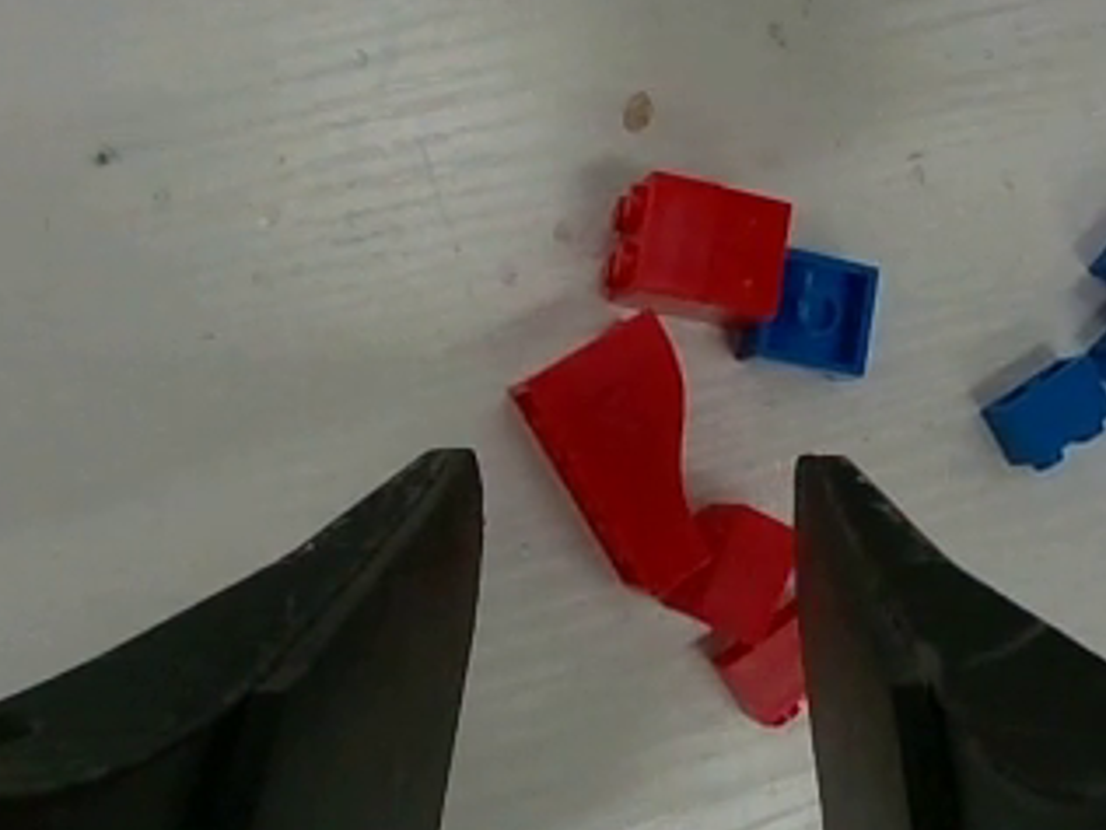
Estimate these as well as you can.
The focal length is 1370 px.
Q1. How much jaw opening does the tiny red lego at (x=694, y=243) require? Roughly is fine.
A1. ~2 cm.

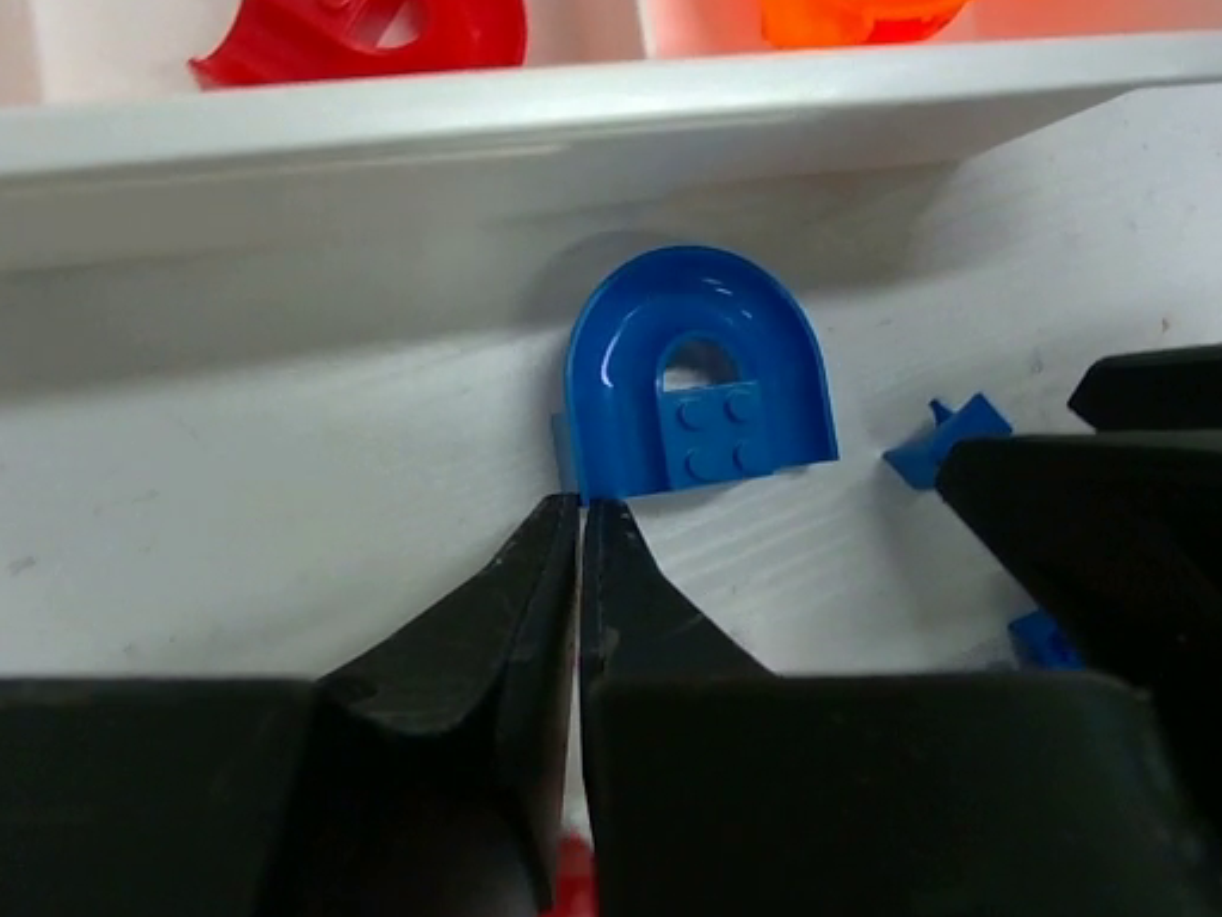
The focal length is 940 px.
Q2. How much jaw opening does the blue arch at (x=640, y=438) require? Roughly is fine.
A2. ~4 cm.

